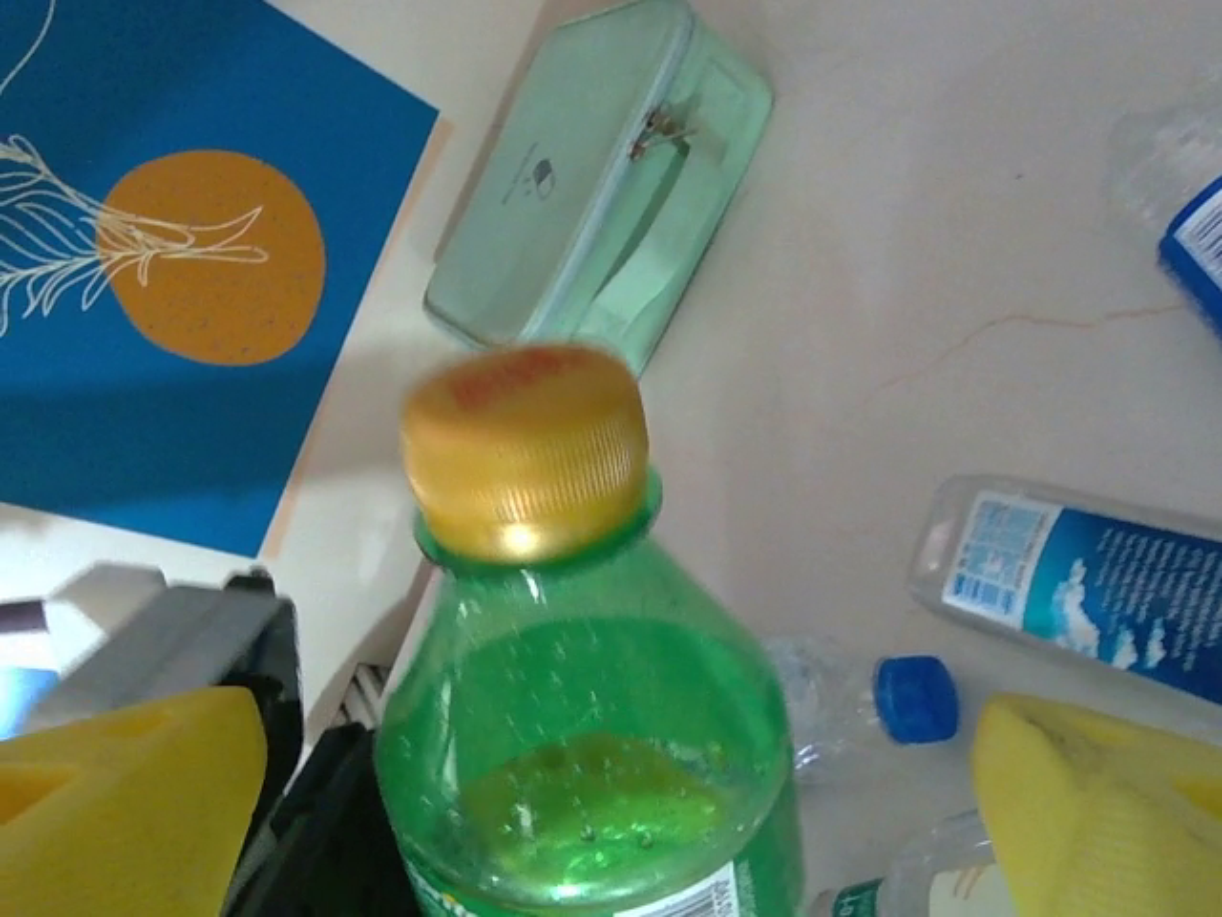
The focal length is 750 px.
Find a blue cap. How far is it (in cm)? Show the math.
Pixel: (913, 686)
Edge pixels: (916, 656), (916, 744)
Size in the image = 744 - 656 = 88 px
Real size ≈ 3.0 cm
Distance from the camera = focal length * real size / size in the image = 750 * 3.0 / 88 = 25.6 cm
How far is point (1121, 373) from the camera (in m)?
0.27
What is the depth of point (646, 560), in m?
0.10
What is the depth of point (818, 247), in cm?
41.5
